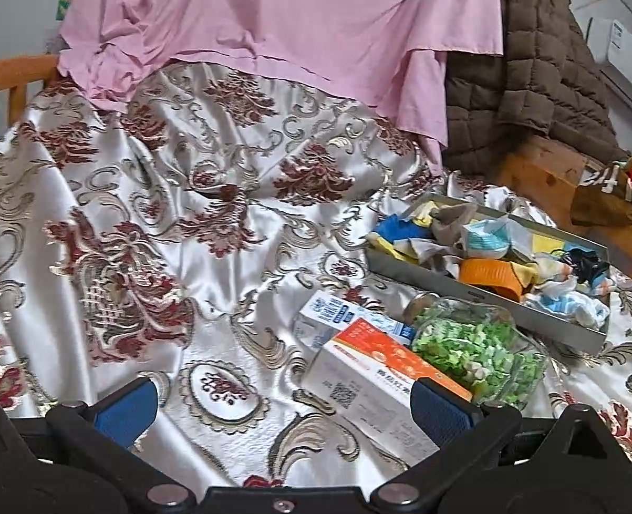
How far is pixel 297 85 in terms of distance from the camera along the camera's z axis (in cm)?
85.6

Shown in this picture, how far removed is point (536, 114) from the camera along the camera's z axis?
2.481 ft

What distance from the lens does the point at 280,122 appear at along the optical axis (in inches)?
30.71

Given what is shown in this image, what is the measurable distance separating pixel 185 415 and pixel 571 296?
44.8cm

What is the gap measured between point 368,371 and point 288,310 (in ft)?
0.43

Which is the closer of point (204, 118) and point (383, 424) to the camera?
point (383, 424)

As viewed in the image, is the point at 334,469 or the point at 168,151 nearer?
the point at 334,469

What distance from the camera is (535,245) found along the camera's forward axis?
0.60m

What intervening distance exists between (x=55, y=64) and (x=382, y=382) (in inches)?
36.75

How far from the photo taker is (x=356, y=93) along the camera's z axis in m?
1.07

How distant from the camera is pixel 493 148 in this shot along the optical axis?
90.6 centimetres

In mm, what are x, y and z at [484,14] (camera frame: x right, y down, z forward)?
(452, -639, 820)

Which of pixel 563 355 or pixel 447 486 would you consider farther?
pixel 563 355

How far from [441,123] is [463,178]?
0.493 ft

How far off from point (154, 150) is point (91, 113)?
144 mm

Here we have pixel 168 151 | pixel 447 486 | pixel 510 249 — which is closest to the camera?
pixel 447 486

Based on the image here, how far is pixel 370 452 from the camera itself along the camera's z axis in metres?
0.25

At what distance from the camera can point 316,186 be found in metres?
0.72

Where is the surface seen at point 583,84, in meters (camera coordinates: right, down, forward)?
(0.771, -0.505, 0.851)

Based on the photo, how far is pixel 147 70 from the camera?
840mm

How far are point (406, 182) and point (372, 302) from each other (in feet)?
1.51

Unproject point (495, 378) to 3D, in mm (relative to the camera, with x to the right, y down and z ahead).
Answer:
(164, 106, 317)

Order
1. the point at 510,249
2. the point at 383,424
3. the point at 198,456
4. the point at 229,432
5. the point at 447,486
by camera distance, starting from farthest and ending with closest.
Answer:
the point at 510,249
the point at 383,424
the point at 229,432
the point at 198,456
the point at 447,486
